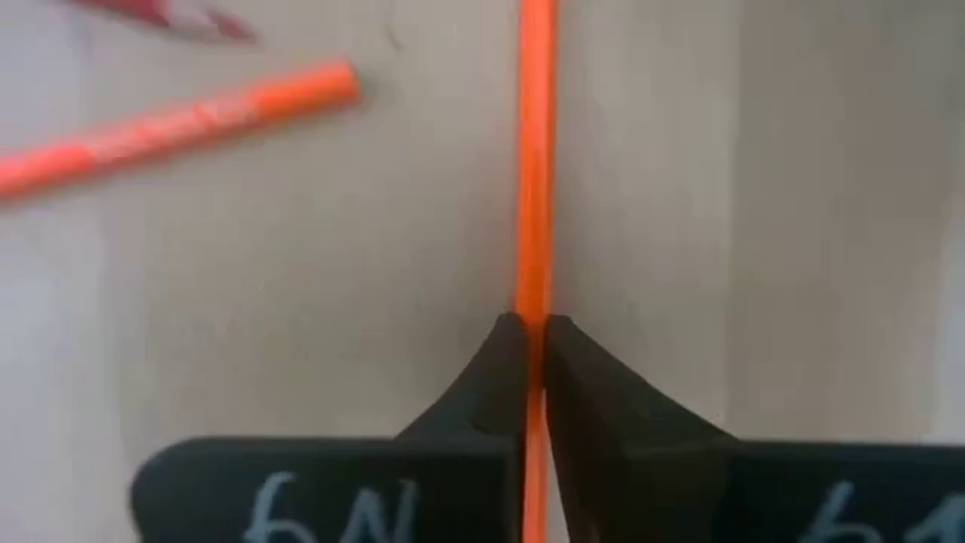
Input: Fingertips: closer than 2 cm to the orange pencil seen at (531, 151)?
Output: no
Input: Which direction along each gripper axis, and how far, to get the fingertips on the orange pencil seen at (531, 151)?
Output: left 0.1 cm / up 4.3 cm / forward 0.7 cm
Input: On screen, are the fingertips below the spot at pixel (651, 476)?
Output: no
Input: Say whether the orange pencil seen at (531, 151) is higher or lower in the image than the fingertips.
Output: higher
